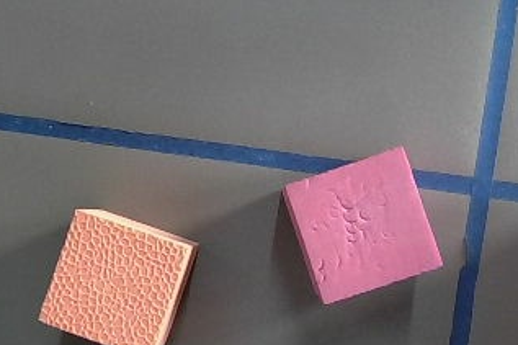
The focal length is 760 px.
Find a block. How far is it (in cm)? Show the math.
Location: (360, 221)
Edges: (301, 246), (422, 206)
Size in pixels = √((422 − 301)² + (246 − 206)²) = 127 px
True size ≈ 6.1 cm
Depth = focal length × true size ÷ size in pixels = 760 × 6.1 ÷ 127 = 36.5 cm
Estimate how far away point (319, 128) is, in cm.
42.4
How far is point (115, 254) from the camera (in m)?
0.37
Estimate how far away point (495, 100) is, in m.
0.41
